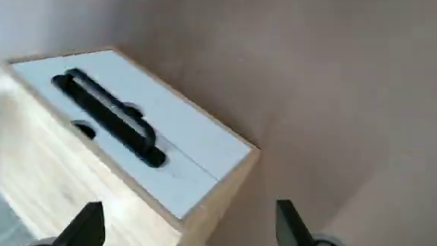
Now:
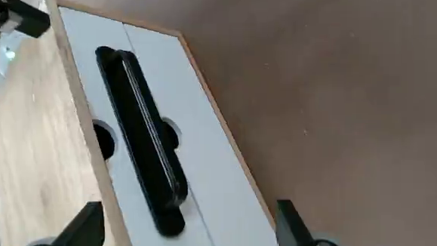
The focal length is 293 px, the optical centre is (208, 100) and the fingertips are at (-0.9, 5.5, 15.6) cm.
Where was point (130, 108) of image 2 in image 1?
[94, 104]
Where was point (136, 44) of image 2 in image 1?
[81, 65]
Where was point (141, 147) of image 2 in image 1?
[113, 123]
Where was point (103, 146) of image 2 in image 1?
[86, 133]
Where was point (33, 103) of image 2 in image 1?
[25, 139]
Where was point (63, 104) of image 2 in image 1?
[45, 122]
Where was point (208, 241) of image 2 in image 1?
[188, 159]
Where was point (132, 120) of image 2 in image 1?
[99, 110]
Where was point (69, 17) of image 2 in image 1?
[21, 68]
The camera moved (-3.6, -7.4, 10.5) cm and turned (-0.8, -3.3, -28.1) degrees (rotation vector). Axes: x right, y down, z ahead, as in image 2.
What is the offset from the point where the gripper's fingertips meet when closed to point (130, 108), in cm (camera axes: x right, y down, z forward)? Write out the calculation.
Match in image 1: (94, 104)
Lens distortion: small
Corrected for the turn = (94, 104) rotated by (0.8, 3.3, 28.1) degrees = (124, 51)
Parallax in y = 51 - 108 = -57 px
Pixels from centre = 51 - 100 = -49 px
Depth = (focal length * move down - pixels from centre * move ahead) / parallax = (293 * (-7.4) - (-49) * 10.5) / (-57) = (-2168.2 - (-514.5)) / (-57) = -1653.7 / (-57) = 29.0 cm
Right of the camera = (x - centre x) * depth / focal length = (130 - 208) * 29.0 / 293 = -7.7 cm
Down from the camera = (y - centre y) * depth / focal length = (108 - 100) * 29.0 / 293 = 0.8 cm
Offset = (right, down, depth) - fingertips = (-7.7, 0.8, 29.0) - (-0.9, 5.5, 15.6) = (-6.8, -4.7, 13.4) cm
Would closing now pinch that exact spot? no
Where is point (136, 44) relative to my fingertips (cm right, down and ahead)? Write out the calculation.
Match in image 1: (81, 65)
Lens distortion: small
Corrected for the turn = (81, 65) rotated by (0.8, 3.3, 28.1) degrees = (131, 11)
Parallax in y = 11 - 44 = -33 px
Pixels from centre = 11 - 100 = -89 px
Depth = (focal length * move down - pixels from centre * move ahead) / parallax = (293 * (-7.4) - (-89) * 10.5) / (-33) = (-2168.2 - (-934.5)) / (-33) = -1233.7 / (-33) = 37.4 cm
Right of the camera = (x - centre x) * depth / focal length = (136 - 208) * 37.4 / 293 = -9.2 cm
Down from the camera = (y - centre y) * depth / focal length = (44 - 100) * 37.4 / 293 = -7.1 cm
Offset = (right, down, depth) - fingertips = (-9.2, -7.1, 37.4) - (-0.9, 5.5, 15.6) = (-8.3, -12.6, 21.8) cm
Would closing now pinch that exact spot? no
